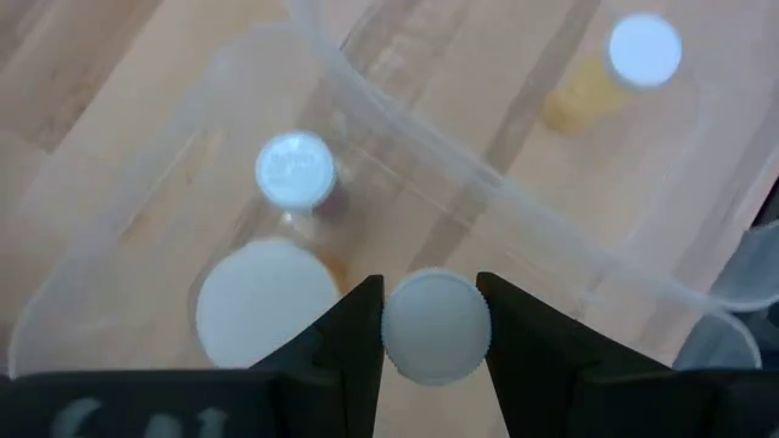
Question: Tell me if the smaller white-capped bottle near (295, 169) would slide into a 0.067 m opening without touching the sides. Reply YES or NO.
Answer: YES

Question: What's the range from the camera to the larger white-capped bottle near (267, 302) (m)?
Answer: 0.124 m

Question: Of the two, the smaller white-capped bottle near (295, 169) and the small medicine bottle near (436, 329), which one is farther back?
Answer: the smaller white-capped bottle

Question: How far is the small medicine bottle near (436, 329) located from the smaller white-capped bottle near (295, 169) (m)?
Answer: 0.072 m

